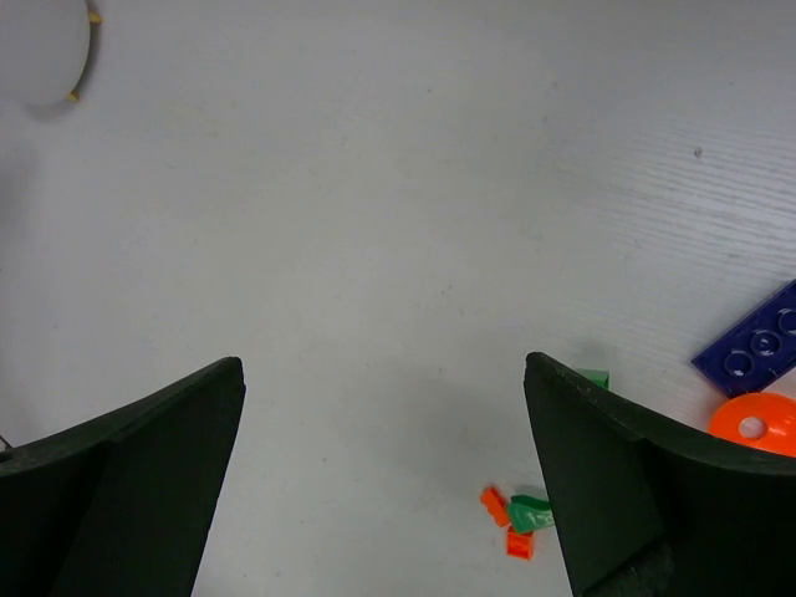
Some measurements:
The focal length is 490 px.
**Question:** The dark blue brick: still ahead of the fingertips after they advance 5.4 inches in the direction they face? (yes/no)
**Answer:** No

